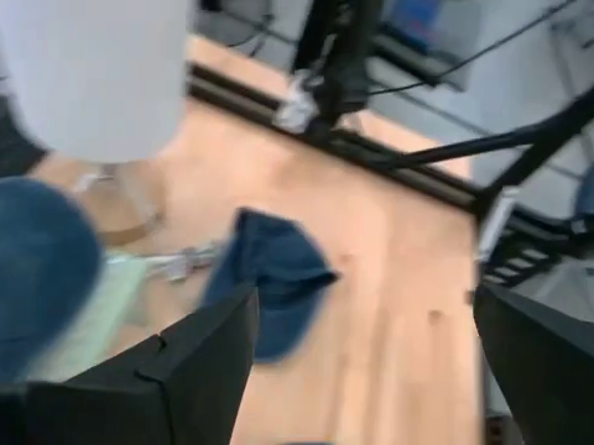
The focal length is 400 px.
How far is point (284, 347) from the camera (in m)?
0.53
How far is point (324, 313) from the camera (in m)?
0.59
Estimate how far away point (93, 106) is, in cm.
36.8
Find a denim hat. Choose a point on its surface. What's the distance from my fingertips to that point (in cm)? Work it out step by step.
Where the fingertips would meet: at (364, 296), depth ≈ 11.0 cm
Denim hat: at (272, 258), depth ≈ 57.0 cm
Forward = object depth - fingertip depth = 57.0 - 11.0 = 46.0 cm
Right of the fingertips ≈ -8.7 cm
Down from the fingertips ≈ 2.7 cm
Total distance = sqrt(forward^2 + right^2 + down^2) = sqrt(46.0^2 + (-8.7)^2 + 2.7^2) = 46.9 cm
